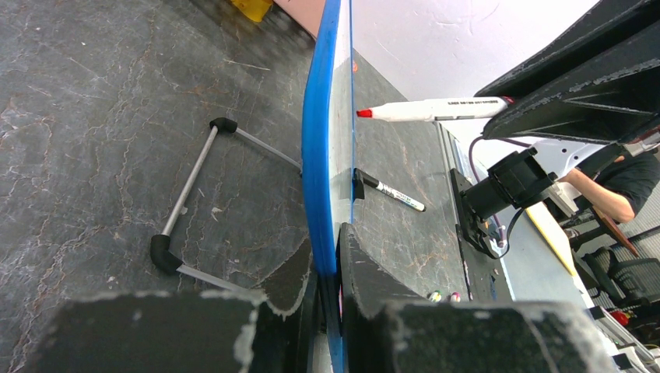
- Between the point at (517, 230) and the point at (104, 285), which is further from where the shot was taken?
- the point at (517, 230)
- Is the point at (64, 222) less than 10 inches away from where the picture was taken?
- yes
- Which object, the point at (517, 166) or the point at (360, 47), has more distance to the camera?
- the point at (360, 47)
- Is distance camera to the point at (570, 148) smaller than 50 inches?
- yes
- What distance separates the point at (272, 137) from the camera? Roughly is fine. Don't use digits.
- fourteen inches
